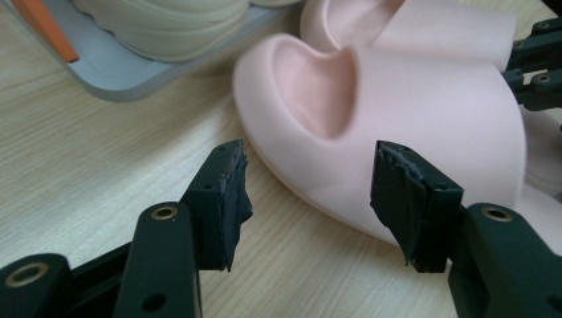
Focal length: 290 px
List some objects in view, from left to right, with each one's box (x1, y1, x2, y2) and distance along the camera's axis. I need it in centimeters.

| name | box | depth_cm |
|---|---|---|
| gray plastic tray | [1, 0, 289, 102] | 16.3 |
| orange object | [12, 0, 78, 62] | 14.3 |
| beige shoe | [73, 0, 249, 62] | 15.3 |
| pink slipper | [233, 34, 562, 242] | 15.6 |
| pink slipper | [301, 0, 517, 72] | 18.7 |

